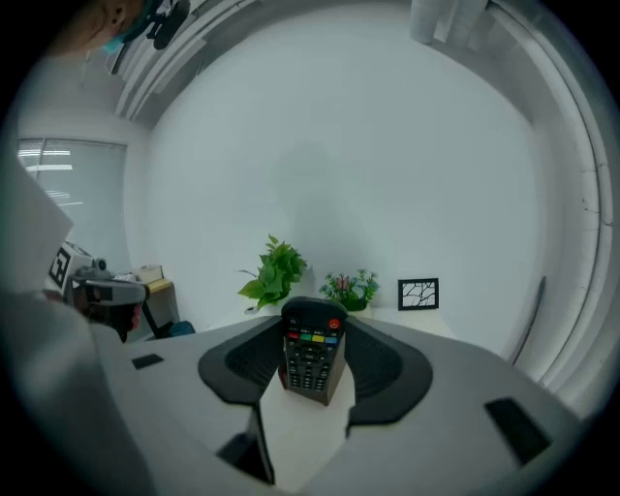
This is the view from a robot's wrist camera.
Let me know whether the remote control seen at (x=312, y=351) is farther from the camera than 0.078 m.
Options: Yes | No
Yes
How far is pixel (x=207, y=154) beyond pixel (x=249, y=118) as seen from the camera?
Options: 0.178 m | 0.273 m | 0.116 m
0.116 m
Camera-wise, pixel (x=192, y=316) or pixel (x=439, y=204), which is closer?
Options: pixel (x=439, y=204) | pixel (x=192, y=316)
pixel (x=439, y=204)
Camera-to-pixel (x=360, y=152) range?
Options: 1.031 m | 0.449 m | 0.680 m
0.449 m
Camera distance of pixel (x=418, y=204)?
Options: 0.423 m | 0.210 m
0.423 m
